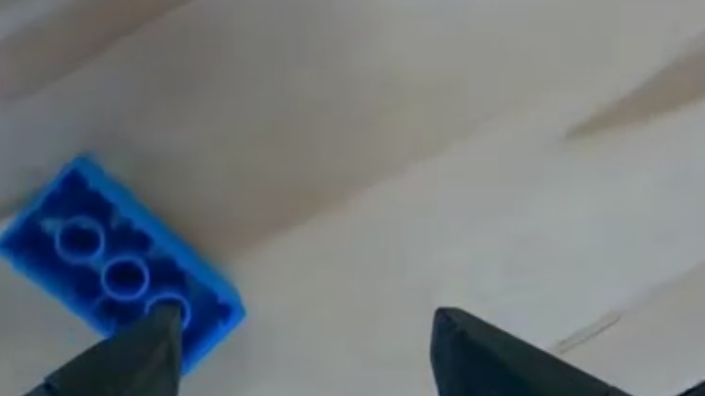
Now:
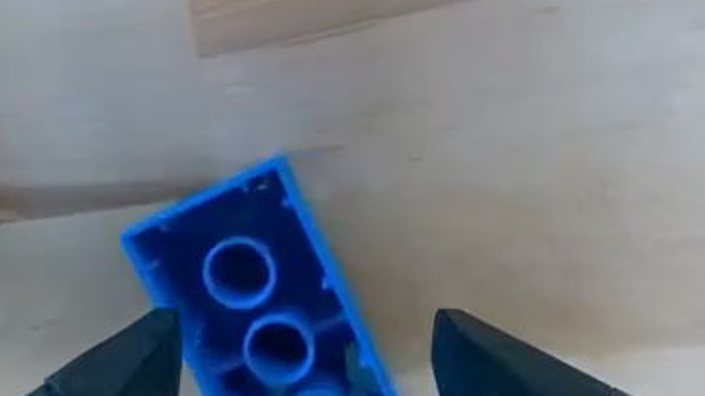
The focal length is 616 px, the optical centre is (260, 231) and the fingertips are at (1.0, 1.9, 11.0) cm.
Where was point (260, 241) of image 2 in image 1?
[85, 216]
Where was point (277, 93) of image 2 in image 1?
[67, 111]
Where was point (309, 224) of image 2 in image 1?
[114, 192]
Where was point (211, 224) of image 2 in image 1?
[48, 217]
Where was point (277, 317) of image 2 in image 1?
[116, 259]
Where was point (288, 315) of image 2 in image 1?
[122, 255]
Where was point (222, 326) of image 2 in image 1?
[84, 279]
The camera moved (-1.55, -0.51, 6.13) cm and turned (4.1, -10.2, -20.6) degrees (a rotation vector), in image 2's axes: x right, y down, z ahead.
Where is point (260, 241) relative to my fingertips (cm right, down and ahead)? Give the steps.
In image 1: (85, 216)
Lens distortion: small
Corrected for the turn = (85, 216) rotated by (-4.1, 10.2, 20.6) degrees = (205, 220)
Shift in x = 205 - 260 = -55 px
Pixels from centre = 205 - 260 = -55 px
Depth = (focal length * move right - pixels from centre * move ahead) / shift = (616 * (-1.55) - (-55) * 6.13) / (-55) = (-954.8 - (-337.15)) / (-55) = -617.65 / (-55) = 11.2 cm
Right of the camera = (x - centre x) * depth / focal length = (260 - 260) * 11.2 / 616 = 0.0 cm
Down from the camera = (y - centre y) * depth / focal length = (241 - 231) * 11.2 / 616 = 0.2 cm
From the fingertips = (right, down, depth) - fingertips = (0.0, 0.2, 11.2) - (1.0, 1.9, 11.0) = (-1.0, -1.7, 0.2) cm
Between the fingers? maybe
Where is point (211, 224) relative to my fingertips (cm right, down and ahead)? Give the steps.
In image 1: (48, 217)
Lens distortion: small
Corrected for the turn = (48, 217) rotated by (-4.1, 10.2, 20.6) degrees = (173, 208)
Shift in x = 173 - 211 = -38 px
Pixels from centre = 173 - 260 = -87 px
Depth = (focal length * move right - pixels from centre * move ahead) / shift = (616 * (-1.55) - (-87) * 6.13) / (-38) = (-954.8 - (-533.31)) / (-38) = -421.49 / (-38) = 11.1 cm
Right of the camera = (x - centre x) * depth / focal length = (211 - 260) * 11.1 / 616 = -0.9 cm
Down from the camera = (y - centre y) * depth / focal length = (224 - 231) * 11.1 / 616 = -0.1 cm
From the fingertips = (right, down, depth) - fingertips = (-0.9, -0.1, 11.1) - (1.0, 1.9, 11.0) = (-1.9, -2.0, 0.1) cm
Between the fingers? no
